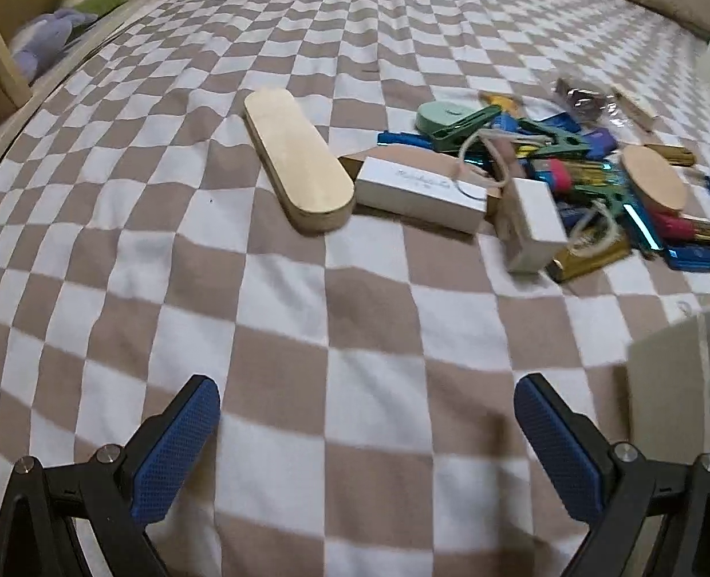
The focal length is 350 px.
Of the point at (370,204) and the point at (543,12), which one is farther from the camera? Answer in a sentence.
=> The point at (543,12) is the farther one.
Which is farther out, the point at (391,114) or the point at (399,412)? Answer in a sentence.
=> The farther one is the point at (391,114).
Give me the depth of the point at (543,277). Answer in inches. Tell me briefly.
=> 6.4 inches.
